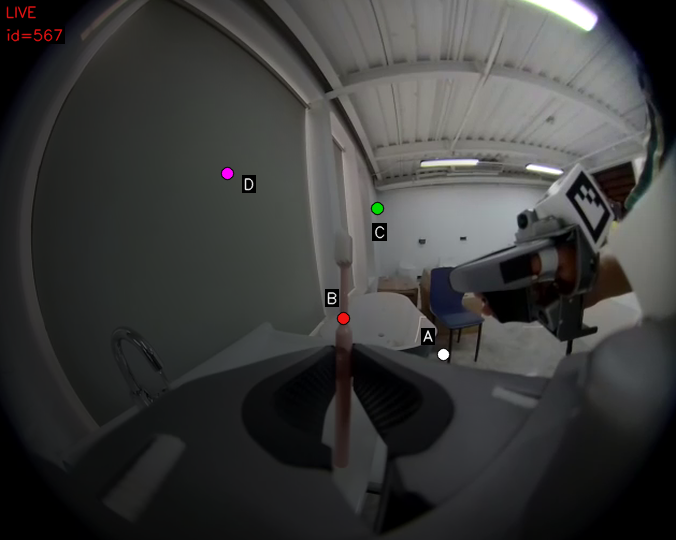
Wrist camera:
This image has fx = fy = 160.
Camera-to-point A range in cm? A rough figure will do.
134 cm
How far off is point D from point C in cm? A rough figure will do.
397 cm
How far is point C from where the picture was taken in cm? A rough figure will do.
405 cm
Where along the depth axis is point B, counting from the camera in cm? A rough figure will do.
12 cm
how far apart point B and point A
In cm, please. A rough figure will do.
180 cm
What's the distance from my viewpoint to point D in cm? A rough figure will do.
59 cm
